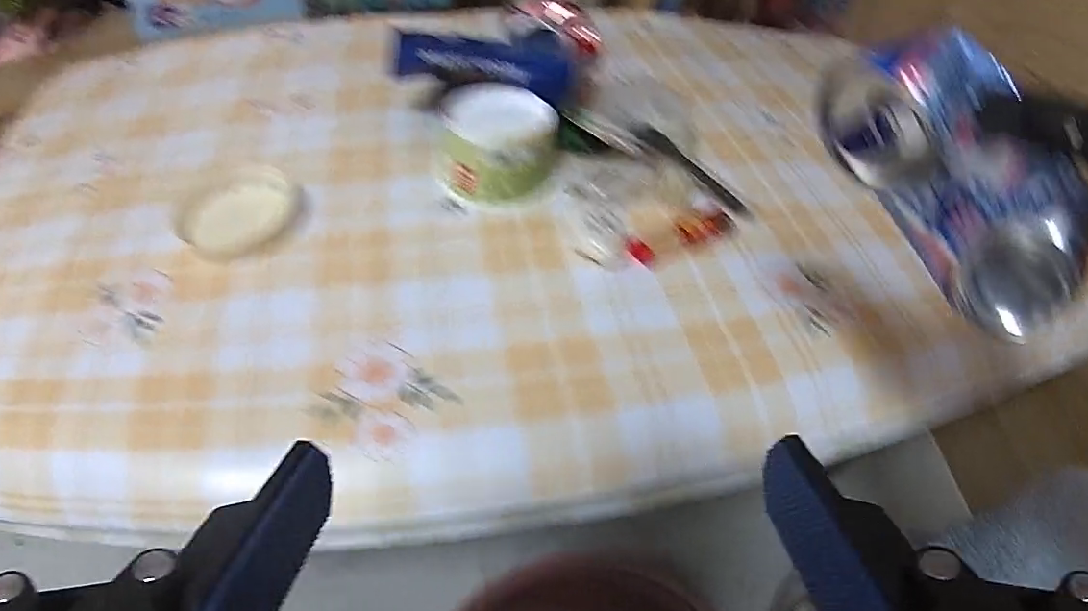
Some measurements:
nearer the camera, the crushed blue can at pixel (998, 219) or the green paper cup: the crushed blue can
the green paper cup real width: 3.1 in
